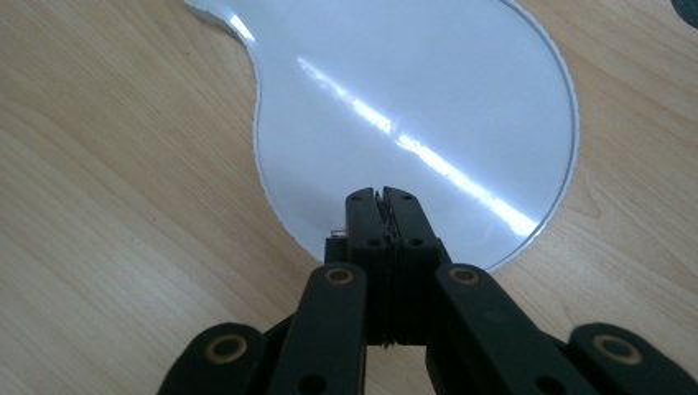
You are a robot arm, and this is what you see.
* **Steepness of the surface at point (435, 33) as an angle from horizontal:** 2°
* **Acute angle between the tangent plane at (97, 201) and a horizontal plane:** 0°
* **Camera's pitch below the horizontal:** 85°
